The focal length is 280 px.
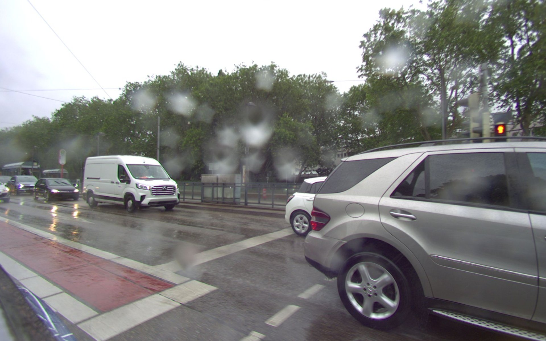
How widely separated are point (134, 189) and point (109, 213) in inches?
53.9

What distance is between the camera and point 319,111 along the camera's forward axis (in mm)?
56453

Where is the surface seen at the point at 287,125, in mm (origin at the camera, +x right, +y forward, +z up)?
(2698, 40789, 6114)

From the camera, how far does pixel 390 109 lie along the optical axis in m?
33.4

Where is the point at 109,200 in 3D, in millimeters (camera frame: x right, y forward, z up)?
(-7113, 12662, -1343)

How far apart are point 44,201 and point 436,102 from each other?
36109mm

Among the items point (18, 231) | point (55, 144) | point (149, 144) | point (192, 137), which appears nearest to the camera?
point (18, 231)

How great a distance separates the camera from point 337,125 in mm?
53370

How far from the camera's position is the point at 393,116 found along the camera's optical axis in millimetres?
30674

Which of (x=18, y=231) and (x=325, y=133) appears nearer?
(x=18, y=231)

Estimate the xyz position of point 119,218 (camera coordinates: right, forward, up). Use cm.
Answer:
(-646, 1225, -207)

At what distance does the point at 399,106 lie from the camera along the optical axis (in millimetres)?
29661

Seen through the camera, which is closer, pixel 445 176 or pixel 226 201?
pixel 445 176

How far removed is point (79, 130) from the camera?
6334 centimetres

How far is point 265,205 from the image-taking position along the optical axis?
11.8m

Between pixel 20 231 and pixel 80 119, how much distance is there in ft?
221

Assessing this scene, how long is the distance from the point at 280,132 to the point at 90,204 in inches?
1103

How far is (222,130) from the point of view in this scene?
139 ft

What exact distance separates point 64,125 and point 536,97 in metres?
75.6

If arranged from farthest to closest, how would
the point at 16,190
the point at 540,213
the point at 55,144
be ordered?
the point at 55,144
the point at 16,190
the point at 540,213

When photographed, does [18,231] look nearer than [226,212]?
Yes

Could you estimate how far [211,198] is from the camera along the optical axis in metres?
13.6

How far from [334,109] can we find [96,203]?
50.9 m
